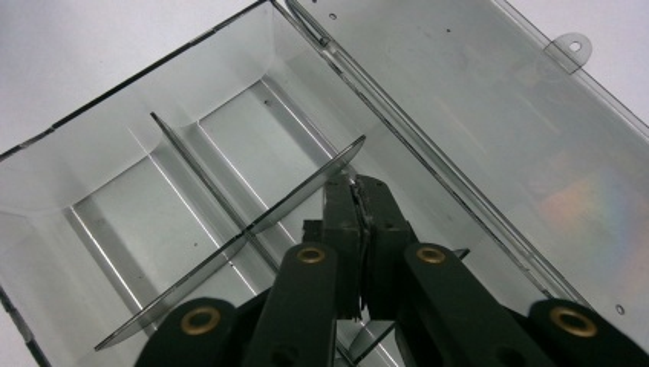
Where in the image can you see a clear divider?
[230, 253]

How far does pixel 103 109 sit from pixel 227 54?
0.050 metres

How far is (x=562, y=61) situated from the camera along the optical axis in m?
0.182

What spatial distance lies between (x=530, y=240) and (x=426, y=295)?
0.397ft

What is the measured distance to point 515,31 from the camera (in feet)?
0.610

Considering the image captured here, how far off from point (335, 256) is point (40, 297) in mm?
100

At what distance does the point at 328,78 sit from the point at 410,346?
0.132 metres

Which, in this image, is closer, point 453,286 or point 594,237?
point 453,286

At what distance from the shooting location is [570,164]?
16.5 cm

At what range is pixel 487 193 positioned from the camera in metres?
0.158

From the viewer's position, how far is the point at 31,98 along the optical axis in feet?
0.518

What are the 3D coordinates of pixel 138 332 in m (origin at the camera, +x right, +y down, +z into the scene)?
(-0.073, 0.059, 0.131)

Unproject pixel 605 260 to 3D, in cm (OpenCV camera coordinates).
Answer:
(13.1, 3.6, 15.3)

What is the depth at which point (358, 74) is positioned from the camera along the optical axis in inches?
6.73

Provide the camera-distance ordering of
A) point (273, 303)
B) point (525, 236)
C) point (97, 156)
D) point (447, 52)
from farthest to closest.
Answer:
point (447, 52), point (525, 236), point (97, 156), point (273, 303)

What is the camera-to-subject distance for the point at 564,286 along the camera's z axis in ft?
0.487

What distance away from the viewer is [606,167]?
16.6cm

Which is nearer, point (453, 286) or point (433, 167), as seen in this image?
point (453, 286)
